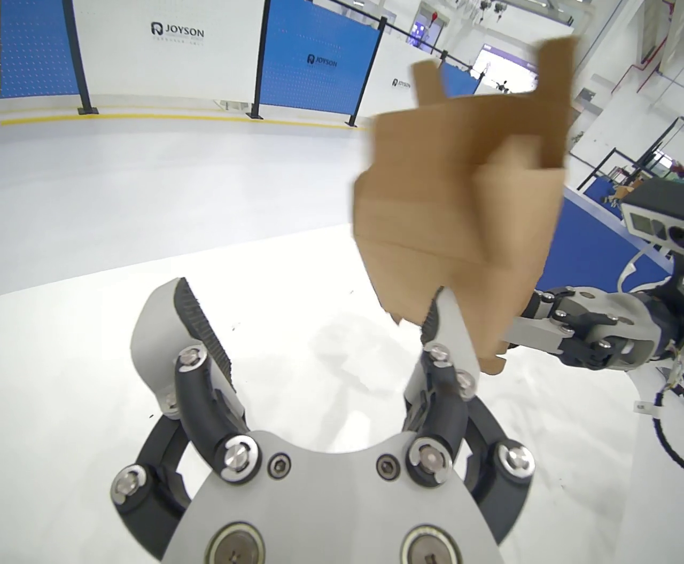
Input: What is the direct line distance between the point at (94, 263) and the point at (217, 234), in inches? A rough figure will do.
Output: 22 inches
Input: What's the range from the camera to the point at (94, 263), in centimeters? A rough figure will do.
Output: 106 centimeters
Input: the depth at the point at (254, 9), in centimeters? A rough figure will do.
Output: 201 centimeters
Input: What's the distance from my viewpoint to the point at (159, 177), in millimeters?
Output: 1556 millimeters
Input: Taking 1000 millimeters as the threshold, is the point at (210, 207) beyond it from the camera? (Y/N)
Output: Y
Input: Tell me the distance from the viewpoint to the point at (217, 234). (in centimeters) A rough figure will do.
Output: 139 centimeters
